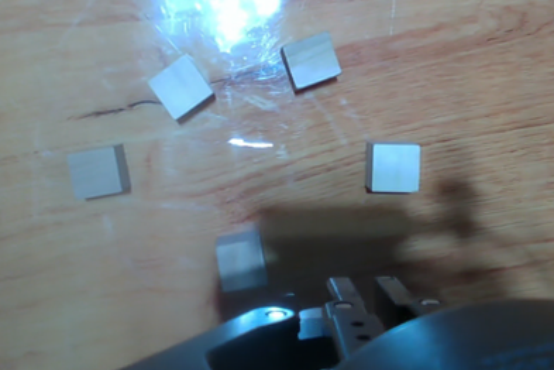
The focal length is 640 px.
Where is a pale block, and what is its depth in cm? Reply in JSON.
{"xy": [394, 157], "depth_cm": 39.9}
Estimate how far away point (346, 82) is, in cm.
42.4
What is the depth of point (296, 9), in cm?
41.9
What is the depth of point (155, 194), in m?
0.428
